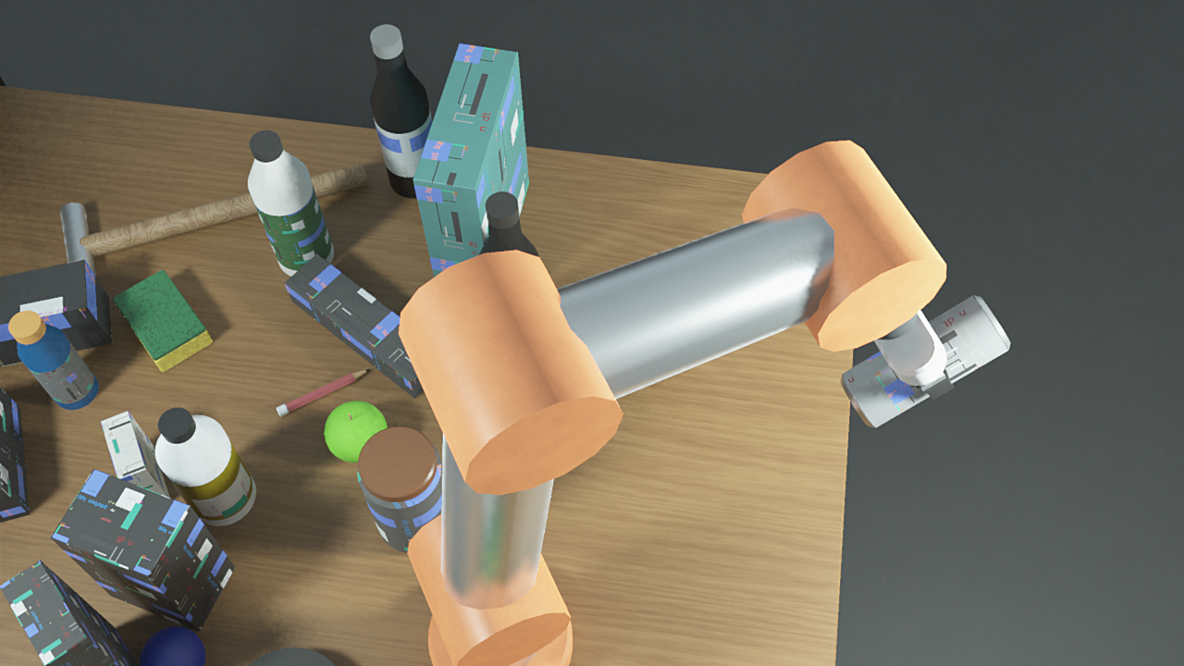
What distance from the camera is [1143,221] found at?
7.294ft

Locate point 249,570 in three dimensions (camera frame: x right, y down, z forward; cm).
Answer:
(-33.0, 22.8, 123.3)

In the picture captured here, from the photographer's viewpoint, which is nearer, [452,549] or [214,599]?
[452,549]

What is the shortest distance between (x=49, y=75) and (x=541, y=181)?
1.389 meters

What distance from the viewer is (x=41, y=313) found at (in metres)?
1.290

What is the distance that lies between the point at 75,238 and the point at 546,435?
871 mm

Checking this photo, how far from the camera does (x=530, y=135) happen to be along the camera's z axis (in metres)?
2.330

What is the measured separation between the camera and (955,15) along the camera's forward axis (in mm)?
2467

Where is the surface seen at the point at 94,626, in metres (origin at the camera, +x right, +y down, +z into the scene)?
(-0.424, 0.250, 1.092)

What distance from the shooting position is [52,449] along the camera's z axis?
129.9 cm

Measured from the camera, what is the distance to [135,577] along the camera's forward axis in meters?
1.093

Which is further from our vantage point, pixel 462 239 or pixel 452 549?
pixel 462 239

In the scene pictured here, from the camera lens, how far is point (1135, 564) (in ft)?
6.280

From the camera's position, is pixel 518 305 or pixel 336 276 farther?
pixel 336 276

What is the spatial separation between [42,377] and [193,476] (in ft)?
0.742

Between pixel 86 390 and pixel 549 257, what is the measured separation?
501 mm

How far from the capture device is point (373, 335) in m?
1.318
